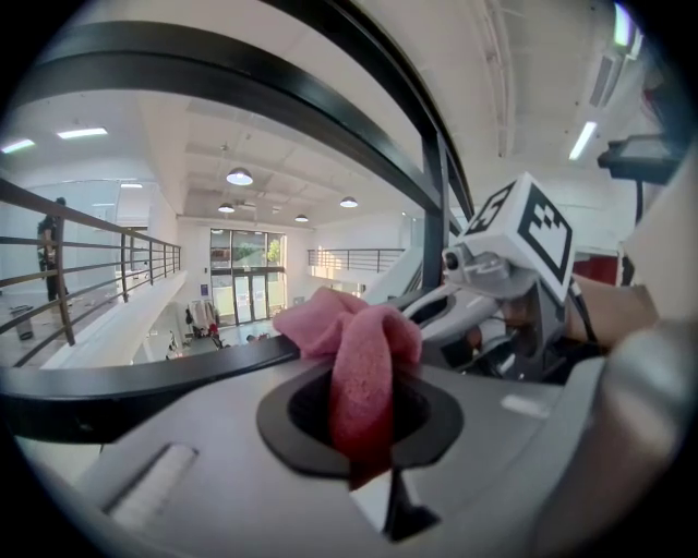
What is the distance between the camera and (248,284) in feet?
21.68

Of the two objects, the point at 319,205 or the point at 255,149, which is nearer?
the point at 255,149

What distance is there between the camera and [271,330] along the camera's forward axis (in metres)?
6.23

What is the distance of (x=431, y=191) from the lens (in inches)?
9.55

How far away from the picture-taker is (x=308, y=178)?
4673 millimetres

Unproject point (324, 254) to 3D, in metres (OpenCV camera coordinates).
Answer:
(-1.217, -0.804, 7.309)

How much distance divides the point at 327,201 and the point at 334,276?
320.4cm

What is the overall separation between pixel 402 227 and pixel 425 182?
213.27 inches

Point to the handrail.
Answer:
(141, 381)

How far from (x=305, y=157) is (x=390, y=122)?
2390mm

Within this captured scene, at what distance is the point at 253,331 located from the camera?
594.1cm

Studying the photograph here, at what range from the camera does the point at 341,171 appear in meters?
4.51

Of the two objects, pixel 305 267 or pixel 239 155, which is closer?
pixel 239 155

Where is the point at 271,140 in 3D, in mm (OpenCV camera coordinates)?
(-1898, -3129, 3018)

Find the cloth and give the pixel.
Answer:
(360, 361)

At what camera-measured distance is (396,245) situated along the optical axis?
5258mm

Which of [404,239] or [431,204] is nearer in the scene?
[431,204]

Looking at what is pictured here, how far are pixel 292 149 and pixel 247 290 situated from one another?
5.92m

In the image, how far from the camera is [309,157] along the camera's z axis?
3855mm
